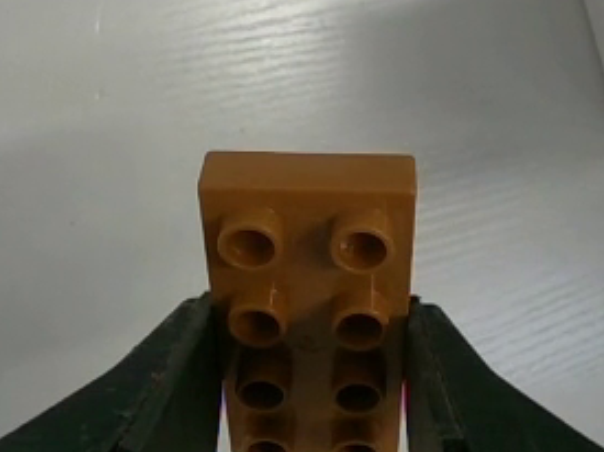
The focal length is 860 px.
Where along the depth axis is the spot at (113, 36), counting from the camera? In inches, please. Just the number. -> 10.2
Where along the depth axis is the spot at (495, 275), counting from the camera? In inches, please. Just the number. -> 12.0
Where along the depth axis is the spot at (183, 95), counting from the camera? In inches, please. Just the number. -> 10.6
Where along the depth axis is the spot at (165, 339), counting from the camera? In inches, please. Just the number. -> 5.0
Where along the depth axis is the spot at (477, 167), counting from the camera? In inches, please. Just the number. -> 11.7
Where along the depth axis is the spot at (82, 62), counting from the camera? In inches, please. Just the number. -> 10.2
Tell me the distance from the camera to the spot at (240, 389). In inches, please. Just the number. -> 5.6
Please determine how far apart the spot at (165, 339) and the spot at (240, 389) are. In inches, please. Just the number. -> 0.9
